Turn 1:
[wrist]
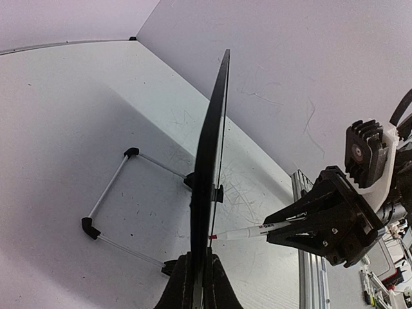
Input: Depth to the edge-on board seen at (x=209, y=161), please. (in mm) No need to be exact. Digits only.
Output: 66
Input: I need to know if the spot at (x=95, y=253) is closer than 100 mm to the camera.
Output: no
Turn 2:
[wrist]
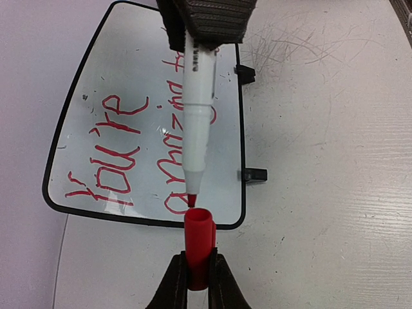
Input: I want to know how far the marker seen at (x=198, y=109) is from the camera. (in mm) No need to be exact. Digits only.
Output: 63
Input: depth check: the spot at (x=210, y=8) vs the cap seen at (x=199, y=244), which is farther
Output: cap seen at (x=199, y=244)
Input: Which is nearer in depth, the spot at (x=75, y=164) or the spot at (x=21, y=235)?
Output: spot at (x=75, y=164)
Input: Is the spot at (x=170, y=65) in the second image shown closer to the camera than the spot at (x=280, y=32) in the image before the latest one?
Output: yes
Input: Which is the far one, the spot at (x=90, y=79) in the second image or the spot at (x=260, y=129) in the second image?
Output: spot at (x=260, y=129) in the second image
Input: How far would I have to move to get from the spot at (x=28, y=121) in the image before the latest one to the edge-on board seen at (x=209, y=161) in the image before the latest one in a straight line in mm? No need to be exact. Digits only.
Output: 293
